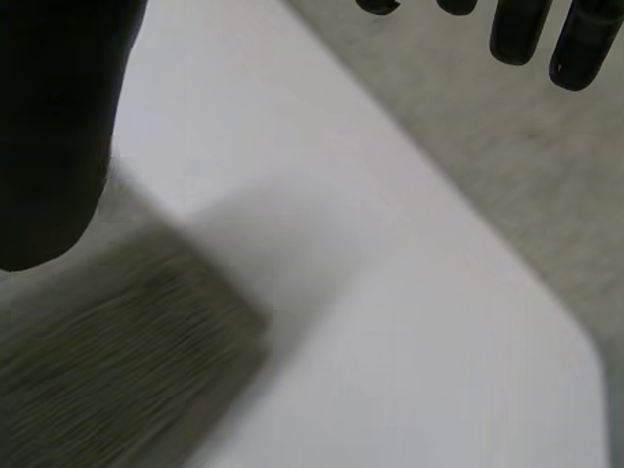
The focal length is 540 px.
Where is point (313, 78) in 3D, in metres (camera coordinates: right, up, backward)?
(0.002, 0.157, -0.534)

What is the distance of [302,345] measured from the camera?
30.7 cm

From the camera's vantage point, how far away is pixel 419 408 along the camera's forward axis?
13.01 inches

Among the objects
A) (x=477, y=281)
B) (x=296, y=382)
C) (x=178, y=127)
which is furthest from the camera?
(x=477, y=281)

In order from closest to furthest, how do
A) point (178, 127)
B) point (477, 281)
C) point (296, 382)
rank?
point (296, 382) → point (178, 127) → point (477, 281)

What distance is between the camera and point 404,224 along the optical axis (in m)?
0.478

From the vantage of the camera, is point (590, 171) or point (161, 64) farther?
point (590, 171)

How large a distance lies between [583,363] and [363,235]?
0.990 ft

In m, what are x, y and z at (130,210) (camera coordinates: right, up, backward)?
(-0.099, 0.013, -0.303)

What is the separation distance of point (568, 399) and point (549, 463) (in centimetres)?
10.1

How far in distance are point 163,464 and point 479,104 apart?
0.469 metres

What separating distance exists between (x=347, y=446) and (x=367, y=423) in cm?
2.2

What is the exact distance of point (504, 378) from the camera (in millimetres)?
417

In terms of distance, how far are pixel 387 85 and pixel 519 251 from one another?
0.243 meters

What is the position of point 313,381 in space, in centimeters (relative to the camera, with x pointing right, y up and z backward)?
(0.1, -7.8, -29.3)

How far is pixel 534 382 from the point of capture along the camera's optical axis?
1.469ft

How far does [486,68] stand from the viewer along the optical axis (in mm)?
539

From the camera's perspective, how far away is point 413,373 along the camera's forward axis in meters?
0.348

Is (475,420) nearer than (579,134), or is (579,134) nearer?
(475,420)

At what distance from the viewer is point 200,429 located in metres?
0.249

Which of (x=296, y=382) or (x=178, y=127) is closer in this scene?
(x=296, y=382)

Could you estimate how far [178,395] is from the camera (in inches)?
9.79

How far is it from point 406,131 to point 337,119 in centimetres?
11.7
